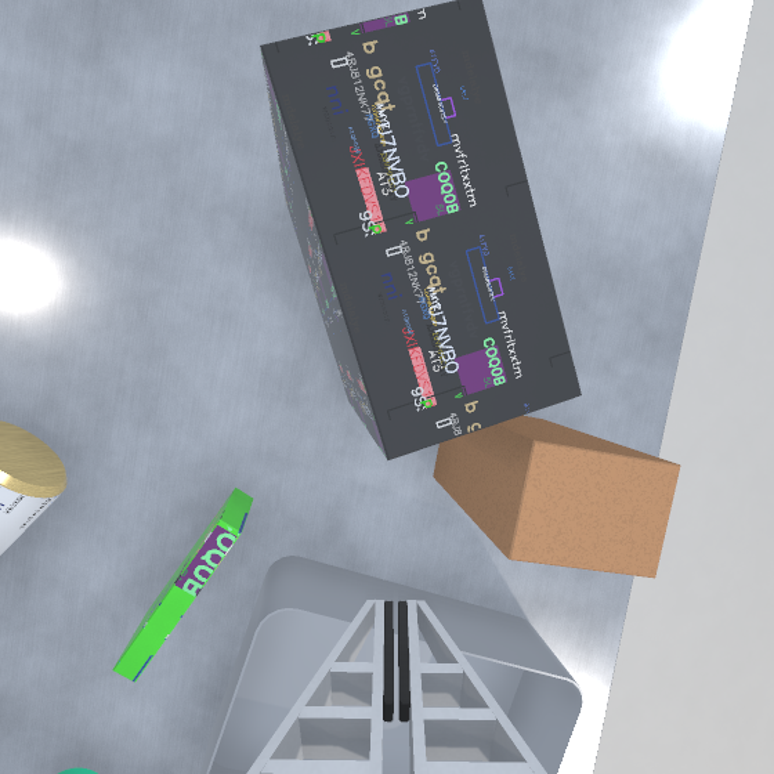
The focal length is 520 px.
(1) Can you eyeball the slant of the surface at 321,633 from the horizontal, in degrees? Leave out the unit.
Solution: 0
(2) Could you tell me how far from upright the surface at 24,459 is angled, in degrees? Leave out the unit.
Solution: 0
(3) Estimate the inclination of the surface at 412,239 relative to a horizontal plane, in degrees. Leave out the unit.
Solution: 0
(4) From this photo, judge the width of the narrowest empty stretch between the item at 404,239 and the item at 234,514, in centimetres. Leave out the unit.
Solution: 9.6
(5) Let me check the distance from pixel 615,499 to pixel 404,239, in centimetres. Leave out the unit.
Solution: 15.8
